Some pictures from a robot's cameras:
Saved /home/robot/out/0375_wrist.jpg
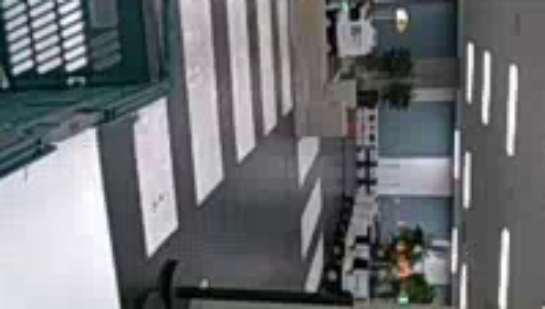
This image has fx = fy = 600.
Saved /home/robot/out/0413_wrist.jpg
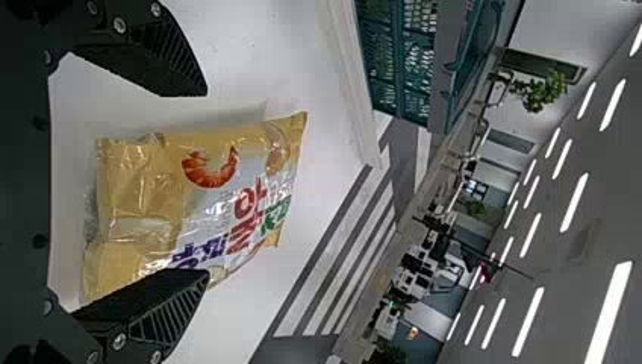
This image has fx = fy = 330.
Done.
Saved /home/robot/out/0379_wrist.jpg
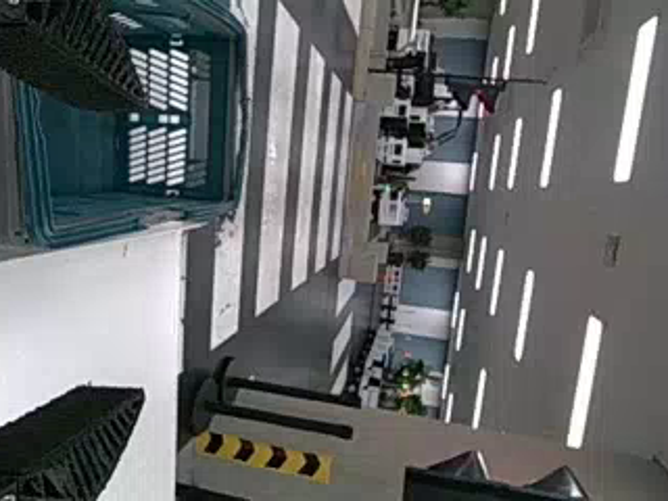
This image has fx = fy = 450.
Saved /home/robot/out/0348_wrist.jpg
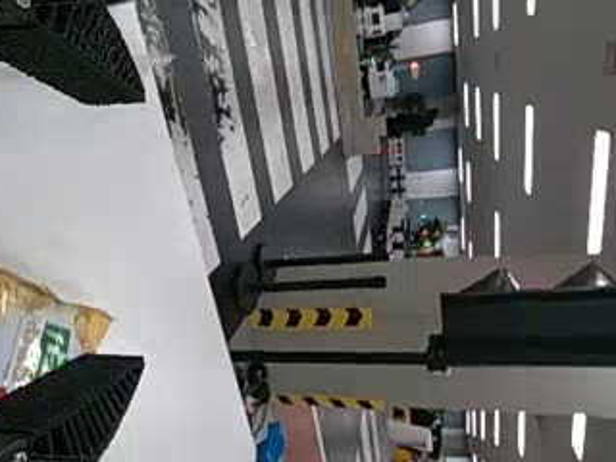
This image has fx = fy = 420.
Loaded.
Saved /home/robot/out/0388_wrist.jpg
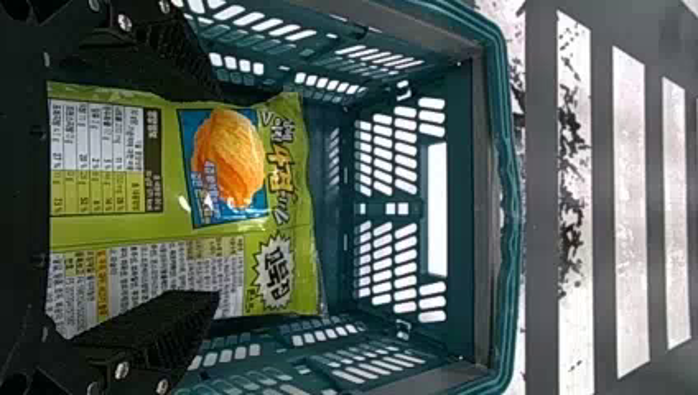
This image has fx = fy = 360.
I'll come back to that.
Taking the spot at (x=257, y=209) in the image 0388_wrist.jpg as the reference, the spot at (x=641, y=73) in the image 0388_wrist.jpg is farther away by 247 cm.
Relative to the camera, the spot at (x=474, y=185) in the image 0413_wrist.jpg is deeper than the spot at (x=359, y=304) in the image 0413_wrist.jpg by 725 cm.
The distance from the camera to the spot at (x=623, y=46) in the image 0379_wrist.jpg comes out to 411 cm.
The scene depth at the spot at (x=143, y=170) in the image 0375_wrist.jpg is 264 cm.
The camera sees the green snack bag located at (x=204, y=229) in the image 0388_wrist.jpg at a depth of 21 cm.
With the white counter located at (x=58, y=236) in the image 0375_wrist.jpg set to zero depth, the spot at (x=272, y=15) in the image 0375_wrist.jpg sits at 496 cm.
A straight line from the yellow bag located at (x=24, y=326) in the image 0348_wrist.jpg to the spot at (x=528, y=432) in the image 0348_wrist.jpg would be 797 cm long.
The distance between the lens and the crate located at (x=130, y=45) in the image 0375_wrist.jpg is 46 cm.
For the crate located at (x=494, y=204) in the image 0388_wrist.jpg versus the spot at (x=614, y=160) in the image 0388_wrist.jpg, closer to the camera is the crate located at (x=494, y=204) in the image 0388_wrist.jpg.
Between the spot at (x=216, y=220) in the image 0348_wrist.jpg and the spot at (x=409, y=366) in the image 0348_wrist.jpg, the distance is 146 cm.
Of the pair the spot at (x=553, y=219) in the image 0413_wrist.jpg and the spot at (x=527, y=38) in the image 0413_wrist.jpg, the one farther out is the spot at (x=527, y=38) in the image 0413_wrist.jpg.
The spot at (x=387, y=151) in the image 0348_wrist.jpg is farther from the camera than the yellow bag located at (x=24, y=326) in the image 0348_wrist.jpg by 1349 cm.
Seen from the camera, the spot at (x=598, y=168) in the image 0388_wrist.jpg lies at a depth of 227 cm.
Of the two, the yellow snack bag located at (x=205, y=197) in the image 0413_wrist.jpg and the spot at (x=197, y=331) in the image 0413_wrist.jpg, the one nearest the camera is the yellow snack bag located at (x=205, y=197) in the image 0413_wrist.jpg.
